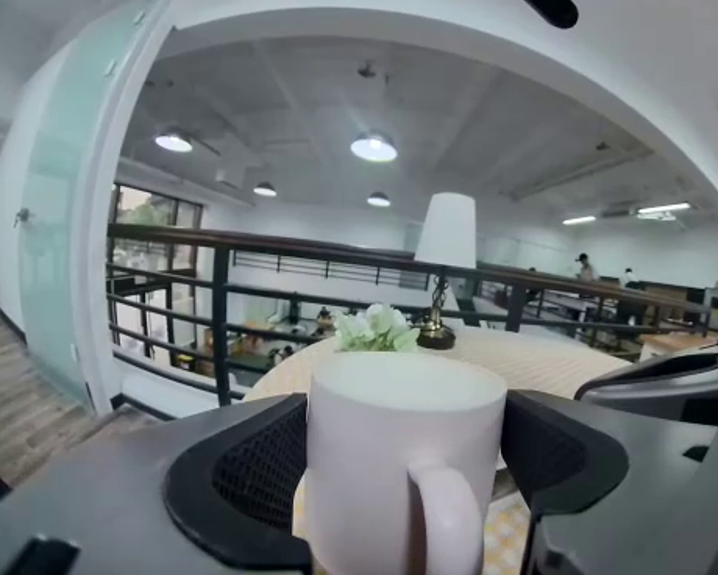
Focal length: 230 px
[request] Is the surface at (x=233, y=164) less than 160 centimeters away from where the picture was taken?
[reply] no
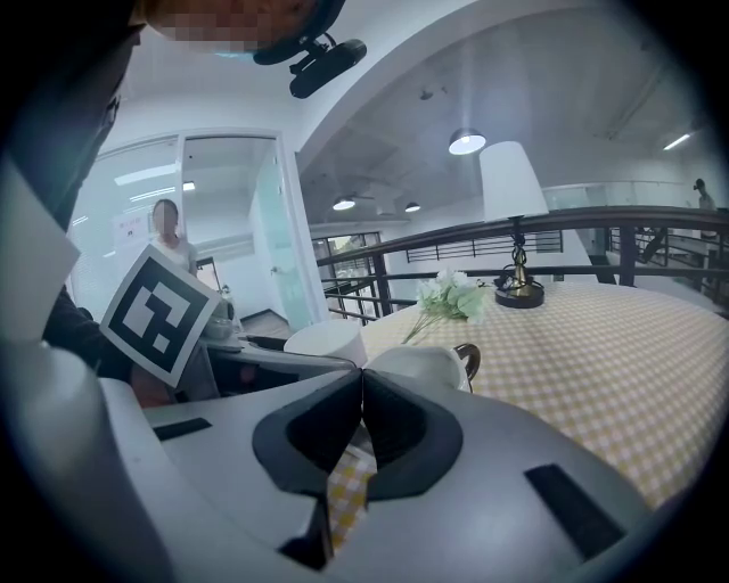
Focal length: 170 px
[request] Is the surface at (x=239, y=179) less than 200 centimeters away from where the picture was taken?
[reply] no
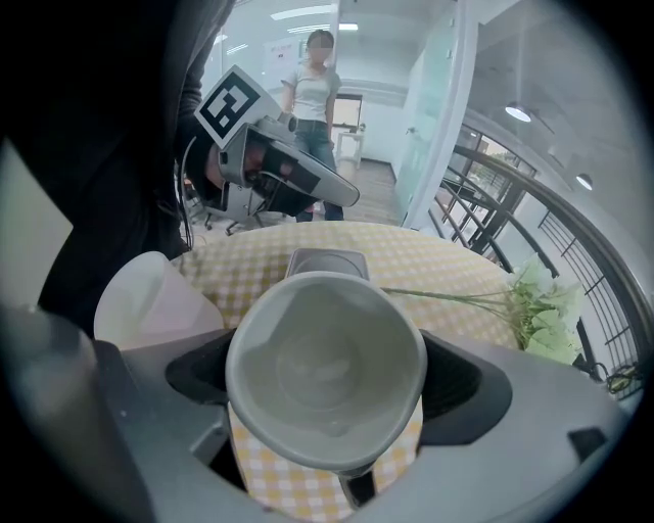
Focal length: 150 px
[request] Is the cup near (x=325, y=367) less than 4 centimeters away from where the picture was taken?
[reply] no
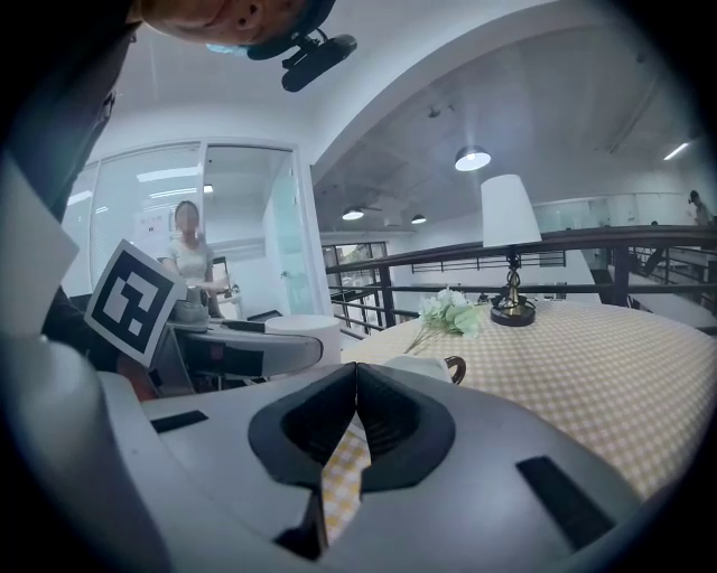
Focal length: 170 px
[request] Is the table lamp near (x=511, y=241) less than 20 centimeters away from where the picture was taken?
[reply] no
